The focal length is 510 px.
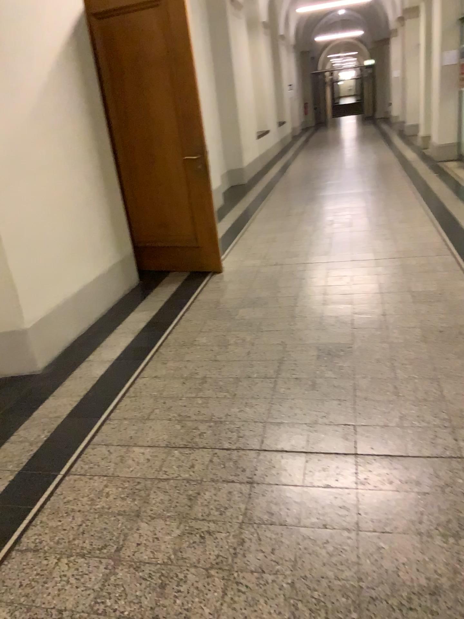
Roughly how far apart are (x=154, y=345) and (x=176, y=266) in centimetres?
161

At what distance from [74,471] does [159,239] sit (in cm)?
284

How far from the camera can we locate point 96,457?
2.28 metres

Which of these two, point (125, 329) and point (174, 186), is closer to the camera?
point (125, 329)

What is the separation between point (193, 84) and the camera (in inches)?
163

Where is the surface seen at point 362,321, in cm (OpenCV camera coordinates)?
(84, 12, 328)

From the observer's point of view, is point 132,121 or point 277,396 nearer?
point 277,396

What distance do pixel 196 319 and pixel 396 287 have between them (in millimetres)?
1475

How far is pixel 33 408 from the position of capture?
2.74 meters

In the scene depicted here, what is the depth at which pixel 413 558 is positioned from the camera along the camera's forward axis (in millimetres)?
1604

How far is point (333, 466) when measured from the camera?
2.04 m

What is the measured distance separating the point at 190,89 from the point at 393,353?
268cm

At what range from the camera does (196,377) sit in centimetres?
286

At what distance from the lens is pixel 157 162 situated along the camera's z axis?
4.44 metres

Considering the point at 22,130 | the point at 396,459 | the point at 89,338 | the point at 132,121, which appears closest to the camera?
the point at 396,459

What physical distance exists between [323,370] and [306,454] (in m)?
0.72

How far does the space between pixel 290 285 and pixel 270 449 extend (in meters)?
2.03

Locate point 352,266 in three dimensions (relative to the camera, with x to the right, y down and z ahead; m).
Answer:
(1.02, -0.31, 4.29)

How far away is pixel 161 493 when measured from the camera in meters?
2.02

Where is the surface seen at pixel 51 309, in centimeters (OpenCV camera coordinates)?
(-117, 4, 335)

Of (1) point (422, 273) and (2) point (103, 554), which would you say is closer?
(2) point (103, 554)

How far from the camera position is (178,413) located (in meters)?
2.54

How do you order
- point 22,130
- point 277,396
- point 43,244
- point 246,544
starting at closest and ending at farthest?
point 246,544
point 277,396
point 22,130
point 43,244
